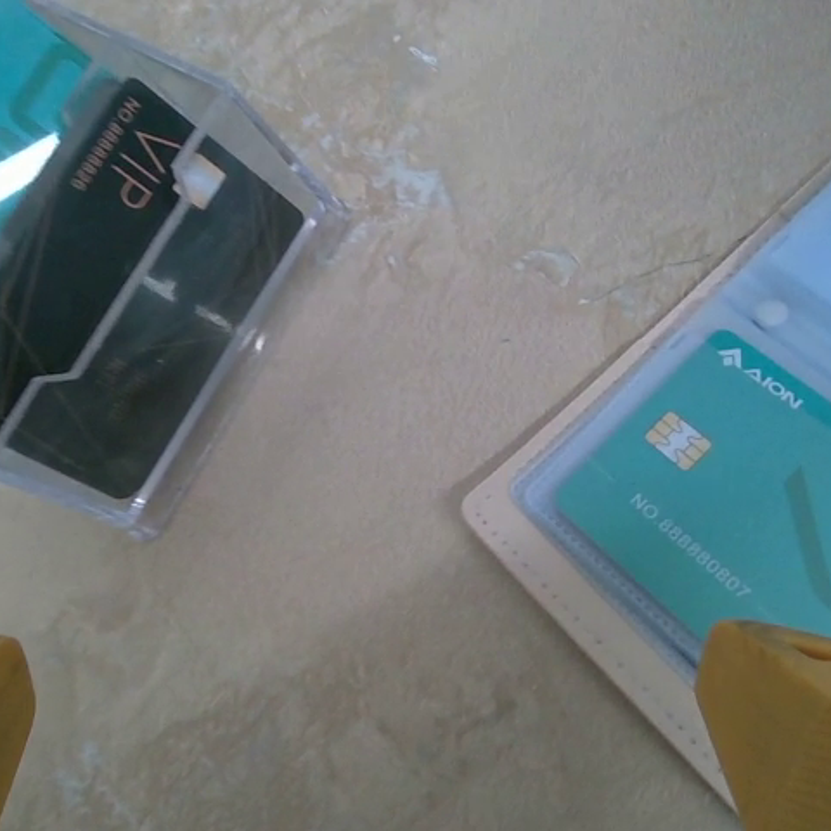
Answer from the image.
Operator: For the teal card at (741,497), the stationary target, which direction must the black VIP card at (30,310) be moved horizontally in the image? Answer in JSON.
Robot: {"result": "right"}
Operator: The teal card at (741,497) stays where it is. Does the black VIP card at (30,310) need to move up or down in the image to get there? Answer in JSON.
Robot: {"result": "down"}
